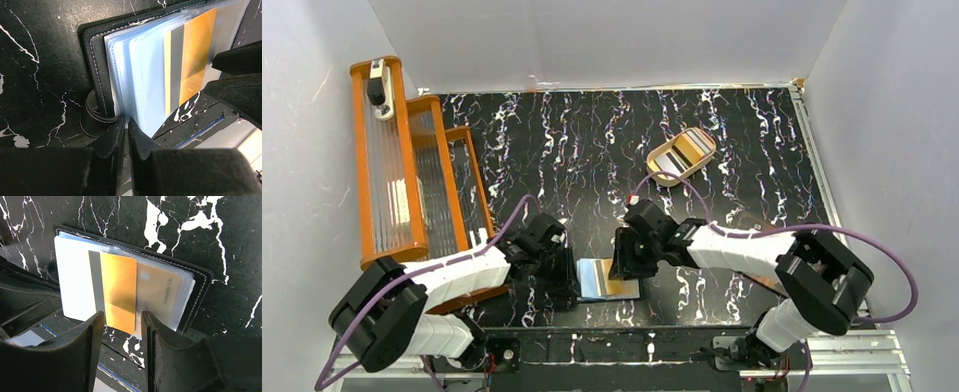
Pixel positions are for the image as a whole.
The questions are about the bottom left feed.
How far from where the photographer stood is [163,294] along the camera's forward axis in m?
0.130

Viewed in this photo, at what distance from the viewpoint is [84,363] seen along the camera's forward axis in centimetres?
8.6

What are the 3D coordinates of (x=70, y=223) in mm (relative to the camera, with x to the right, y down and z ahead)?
(-60, -72, 159)

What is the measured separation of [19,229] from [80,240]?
12.4 centimetres

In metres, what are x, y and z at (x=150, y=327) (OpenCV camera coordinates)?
(0.013, 0.023, 0.113)

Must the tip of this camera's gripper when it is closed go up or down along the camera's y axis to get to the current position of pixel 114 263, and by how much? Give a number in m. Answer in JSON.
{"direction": "up", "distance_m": 0.044}

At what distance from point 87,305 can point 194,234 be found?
0.126 meters

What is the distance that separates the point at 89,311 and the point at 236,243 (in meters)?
0.148

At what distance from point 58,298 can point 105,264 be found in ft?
0.267

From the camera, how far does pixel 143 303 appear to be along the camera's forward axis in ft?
0.473

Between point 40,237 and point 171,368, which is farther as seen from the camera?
point 40,237

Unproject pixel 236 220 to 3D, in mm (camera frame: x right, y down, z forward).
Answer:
(62, -44, 93)

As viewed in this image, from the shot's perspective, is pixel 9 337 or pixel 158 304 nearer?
pixel 158 304

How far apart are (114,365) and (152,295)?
7.15 inches

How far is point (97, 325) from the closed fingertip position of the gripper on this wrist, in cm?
3.3

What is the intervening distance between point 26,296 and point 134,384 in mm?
211

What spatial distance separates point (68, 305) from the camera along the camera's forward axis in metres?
0.184

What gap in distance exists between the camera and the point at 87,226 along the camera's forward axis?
5.94 inches

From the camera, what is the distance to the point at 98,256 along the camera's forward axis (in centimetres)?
14.1

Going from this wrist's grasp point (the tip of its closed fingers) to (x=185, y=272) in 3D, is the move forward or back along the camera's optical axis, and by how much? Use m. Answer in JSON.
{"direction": "back", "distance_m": 0.032}

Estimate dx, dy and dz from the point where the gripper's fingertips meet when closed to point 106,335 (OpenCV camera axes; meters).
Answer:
(-0.027, 0.040, 0.079)

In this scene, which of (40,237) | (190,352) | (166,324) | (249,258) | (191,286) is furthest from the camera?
(40,237)

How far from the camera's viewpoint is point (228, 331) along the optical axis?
0.131 meters

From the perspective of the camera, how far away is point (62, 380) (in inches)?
2.44

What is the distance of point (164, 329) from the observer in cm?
9.4

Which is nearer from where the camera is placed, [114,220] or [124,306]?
[114,220]

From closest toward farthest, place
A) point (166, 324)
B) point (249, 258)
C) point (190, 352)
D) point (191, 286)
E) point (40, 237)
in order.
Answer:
point (190, 352)
point (249, 258)
point (191, 286)
point (166, 324)
point (40, 237)
